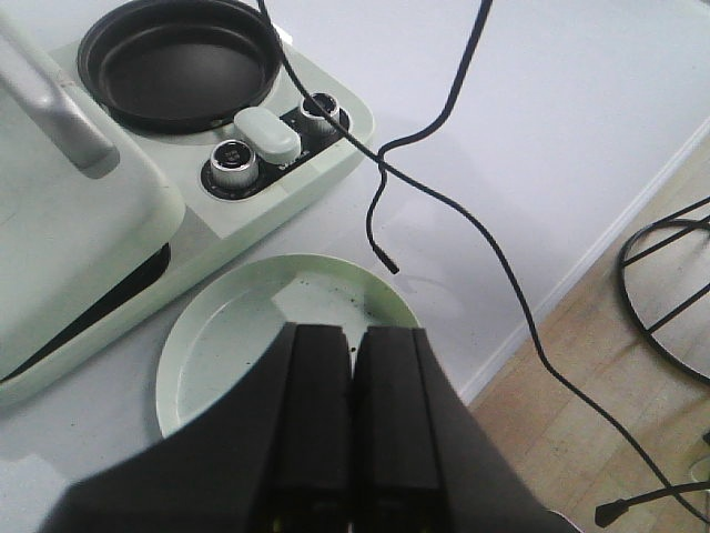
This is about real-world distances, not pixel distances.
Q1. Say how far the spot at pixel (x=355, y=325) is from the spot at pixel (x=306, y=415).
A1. 0.326 m

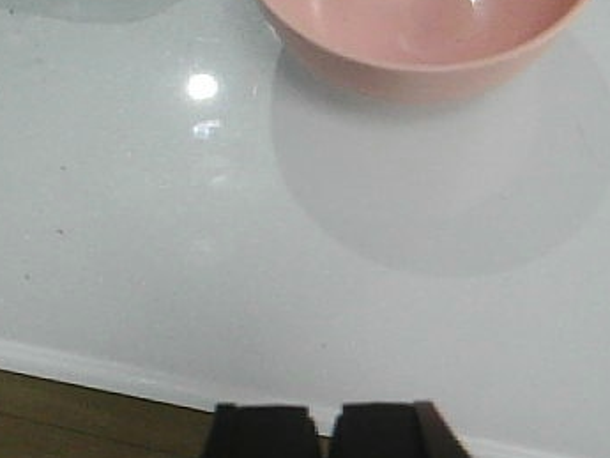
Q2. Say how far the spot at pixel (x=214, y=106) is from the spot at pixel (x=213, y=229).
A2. 0.054 m

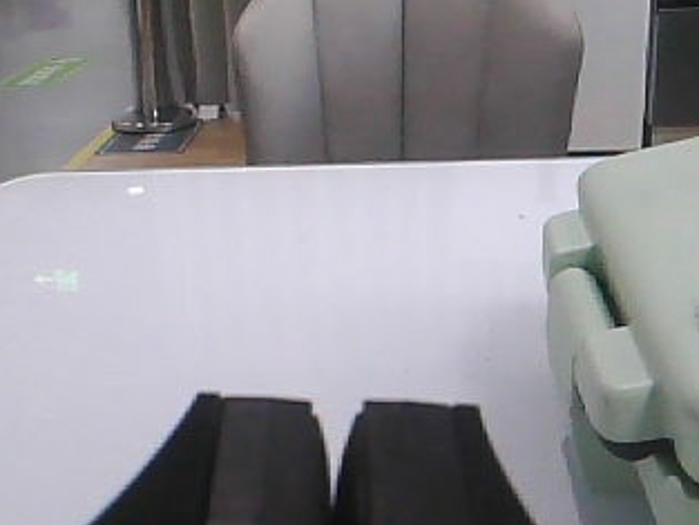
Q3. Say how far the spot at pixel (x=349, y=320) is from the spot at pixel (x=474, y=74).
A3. 1.019 m

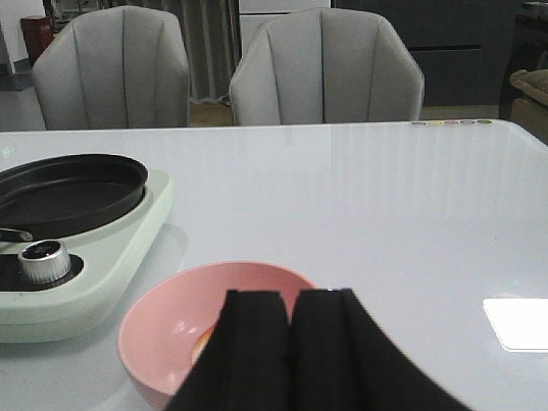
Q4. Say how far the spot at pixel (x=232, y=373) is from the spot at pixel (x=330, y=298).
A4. 0.032 m

